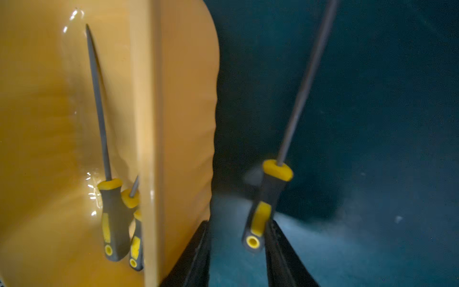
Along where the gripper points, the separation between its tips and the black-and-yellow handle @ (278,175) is 0.5 inches.
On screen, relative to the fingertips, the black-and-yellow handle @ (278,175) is higher.
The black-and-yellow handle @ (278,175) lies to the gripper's right.
